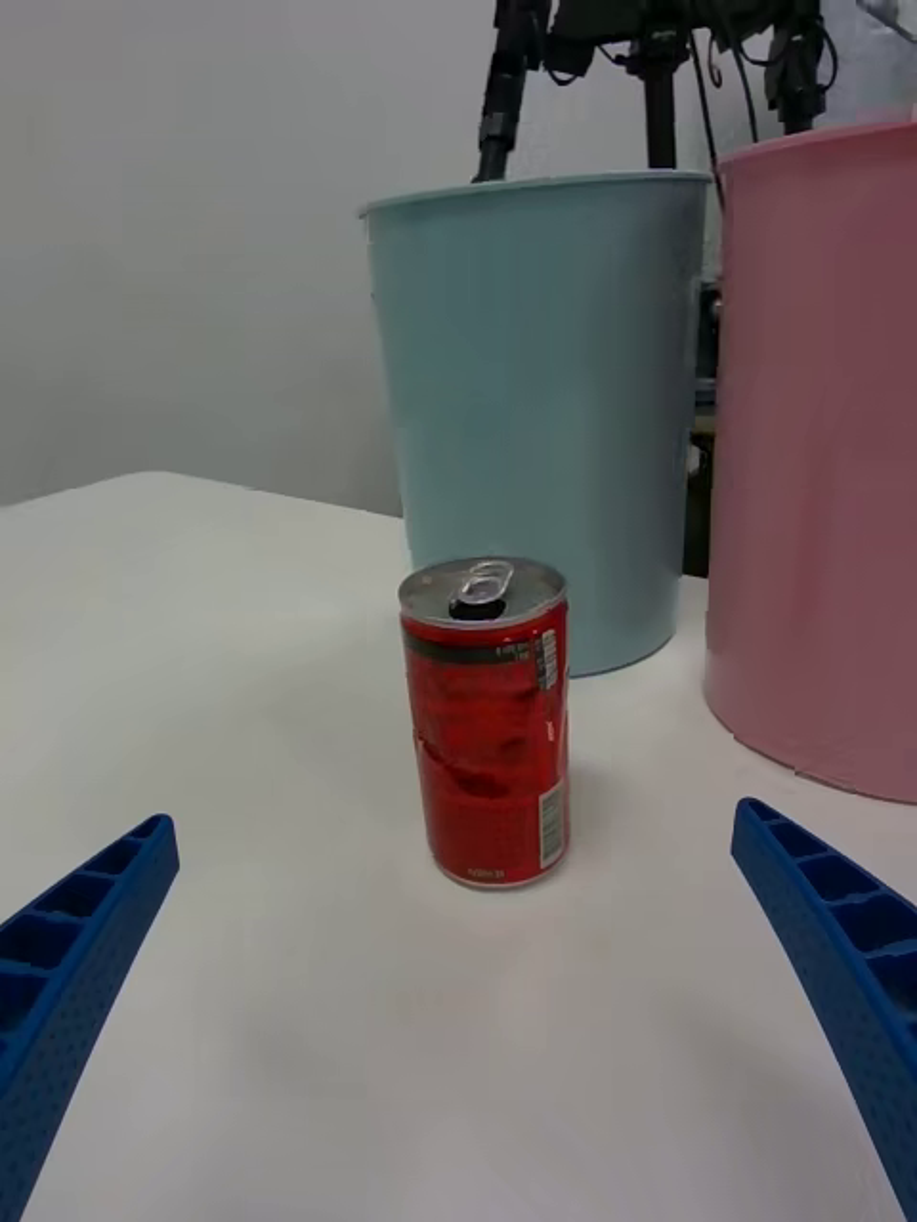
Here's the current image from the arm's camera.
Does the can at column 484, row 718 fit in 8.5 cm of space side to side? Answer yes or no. Yes
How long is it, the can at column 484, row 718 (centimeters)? 11.1
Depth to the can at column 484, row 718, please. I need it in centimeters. 22.2
